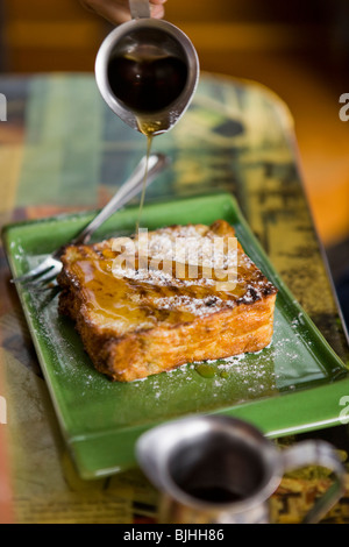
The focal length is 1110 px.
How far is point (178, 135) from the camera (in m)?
0.885
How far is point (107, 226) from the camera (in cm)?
74.3
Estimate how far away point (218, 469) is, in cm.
50.7
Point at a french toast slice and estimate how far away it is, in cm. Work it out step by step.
Location: (165, 302)
Endpoints: (61, 302), (275, 299)
Apparent span = √((275 - 61)² + (302 - 299)²) = 214 px
Physical span ≈ 12.2 cm
Distance = focal length × physical span / apparent span = 1110 × 12.2 / 214 = 63.3 cm
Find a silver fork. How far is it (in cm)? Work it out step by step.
Location: (100, 218)
Endpoints: (22, 283), (166, 156)
Apparent span = √((166 - 22)² + (283 - 156)²) = 192 px
Physical span ≈ 12.8 cm
Distance = focal length × physical span / apparent span = 1110 × 12.8 / 192 = 74.0 cm
